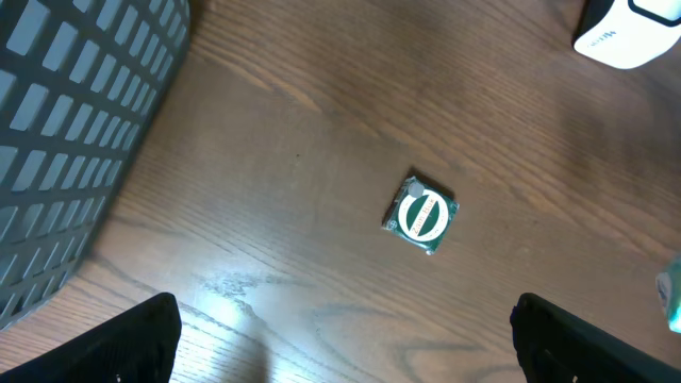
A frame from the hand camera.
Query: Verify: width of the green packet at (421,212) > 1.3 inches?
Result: yes
